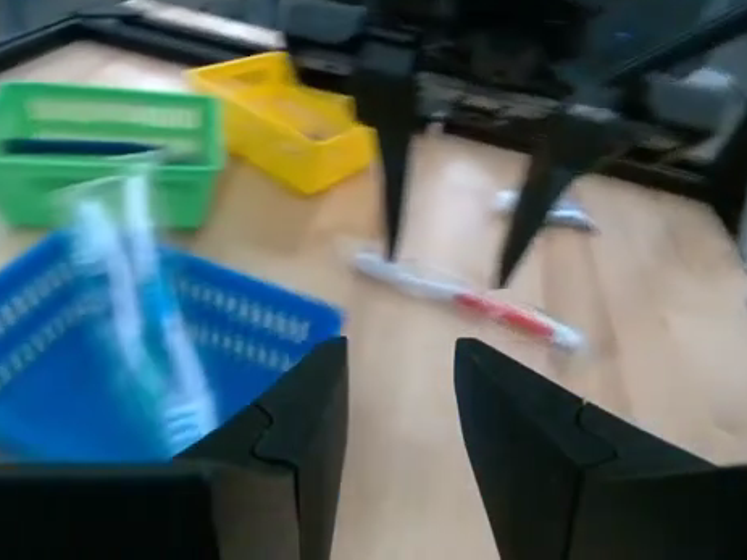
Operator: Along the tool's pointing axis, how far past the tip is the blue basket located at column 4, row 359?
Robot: 11.7 cm
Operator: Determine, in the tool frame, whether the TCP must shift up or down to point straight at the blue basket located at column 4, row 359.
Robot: Down
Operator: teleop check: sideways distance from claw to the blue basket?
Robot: Left by 17.6 cm
